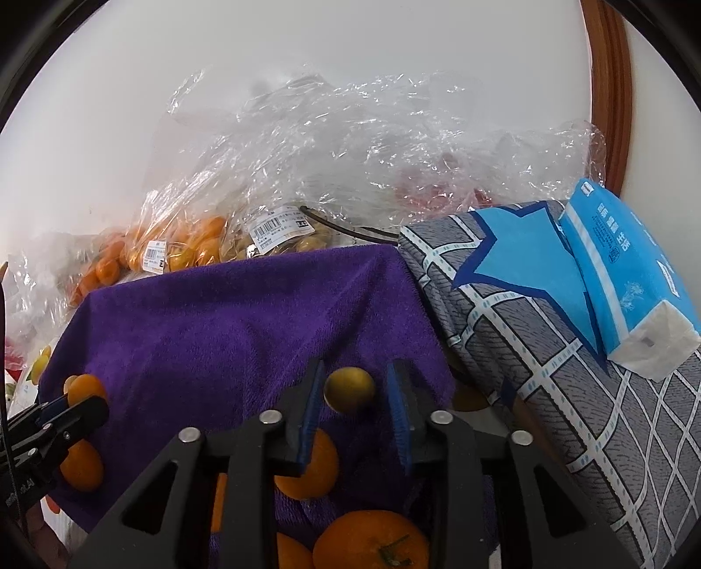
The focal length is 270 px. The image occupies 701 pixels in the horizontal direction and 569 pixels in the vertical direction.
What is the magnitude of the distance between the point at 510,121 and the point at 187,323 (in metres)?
0.437

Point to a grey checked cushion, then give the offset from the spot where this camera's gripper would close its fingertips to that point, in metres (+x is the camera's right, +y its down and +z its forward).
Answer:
(569,394), offset (0.088, 0.004, -0.049)

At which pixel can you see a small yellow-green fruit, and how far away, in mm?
(349, 389), 122 mm

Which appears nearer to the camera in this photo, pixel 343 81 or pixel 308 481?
pixel 308 481

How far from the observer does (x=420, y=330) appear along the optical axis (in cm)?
13.0

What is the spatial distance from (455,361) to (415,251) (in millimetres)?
70

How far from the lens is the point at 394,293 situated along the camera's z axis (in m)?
0.157

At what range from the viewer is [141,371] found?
15.4 centimetres

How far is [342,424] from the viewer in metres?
0.122

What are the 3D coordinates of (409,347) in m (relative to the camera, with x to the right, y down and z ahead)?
(0.027, 0.025, 0.130)

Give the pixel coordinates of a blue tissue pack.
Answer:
[621, 267]

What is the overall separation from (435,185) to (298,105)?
17.6cm

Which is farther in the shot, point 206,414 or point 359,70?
point 359,70

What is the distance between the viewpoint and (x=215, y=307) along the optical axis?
7.61 inches

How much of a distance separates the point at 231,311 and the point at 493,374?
17.9cm

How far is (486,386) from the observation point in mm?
125

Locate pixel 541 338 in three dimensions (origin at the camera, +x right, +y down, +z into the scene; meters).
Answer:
(0.087, 0.019, 0.103)

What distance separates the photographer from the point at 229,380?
0.148 m

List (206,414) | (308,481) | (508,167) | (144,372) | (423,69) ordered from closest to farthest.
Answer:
1. (308,481)
2. (206,414)
3. (144,372)
4. (423,69)
5. (508,167)

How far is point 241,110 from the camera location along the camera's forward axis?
0.782 feet
